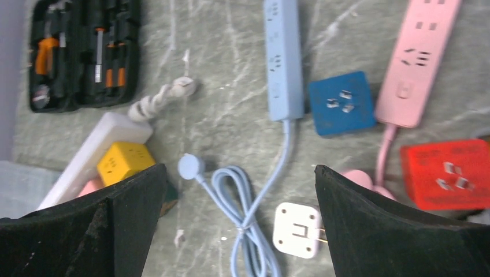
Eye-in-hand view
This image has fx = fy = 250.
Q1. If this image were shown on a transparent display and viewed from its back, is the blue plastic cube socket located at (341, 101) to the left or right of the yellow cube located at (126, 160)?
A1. Left.

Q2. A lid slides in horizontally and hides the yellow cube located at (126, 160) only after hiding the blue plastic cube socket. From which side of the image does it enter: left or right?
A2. Right.

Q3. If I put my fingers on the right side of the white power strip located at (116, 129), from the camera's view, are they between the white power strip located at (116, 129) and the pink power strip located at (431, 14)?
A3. Yes.

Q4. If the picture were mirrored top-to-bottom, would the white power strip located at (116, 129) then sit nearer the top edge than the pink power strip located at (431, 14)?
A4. Yes.

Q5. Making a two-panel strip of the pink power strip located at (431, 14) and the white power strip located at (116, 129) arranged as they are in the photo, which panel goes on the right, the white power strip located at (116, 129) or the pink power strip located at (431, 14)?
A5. The pink power strip.

